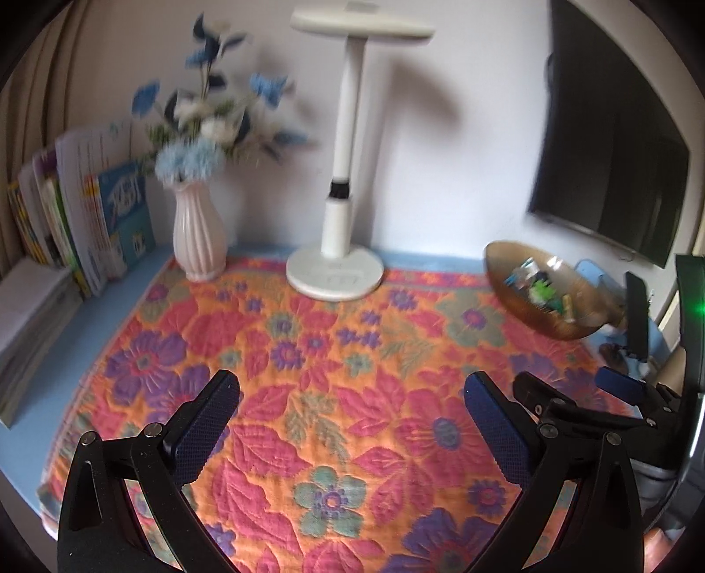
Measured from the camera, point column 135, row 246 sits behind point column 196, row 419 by 0.346 metres.
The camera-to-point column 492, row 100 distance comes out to 0.365 metres.
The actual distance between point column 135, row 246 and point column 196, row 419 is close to 0.535 metres.
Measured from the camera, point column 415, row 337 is 0.334 metres away.
